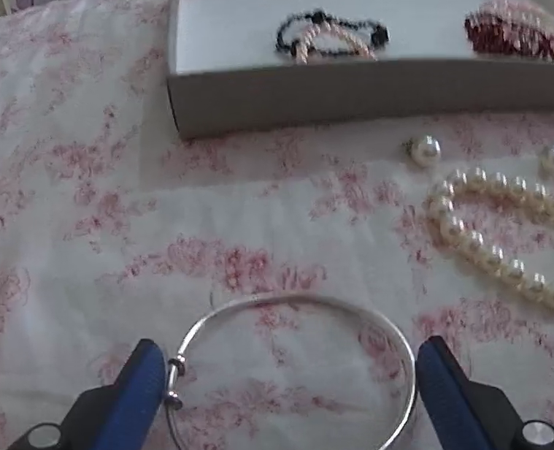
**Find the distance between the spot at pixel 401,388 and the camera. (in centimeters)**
12.4

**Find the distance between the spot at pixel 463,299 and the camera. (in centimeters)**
14.3

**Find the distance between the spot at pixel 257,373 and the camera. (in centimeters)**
12.9

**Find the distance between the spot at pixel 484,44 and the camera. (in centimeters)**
24.8

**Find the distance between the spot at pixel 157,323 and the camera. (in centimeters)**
14.1

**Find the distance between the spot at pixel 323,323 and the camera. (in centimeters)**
13.9

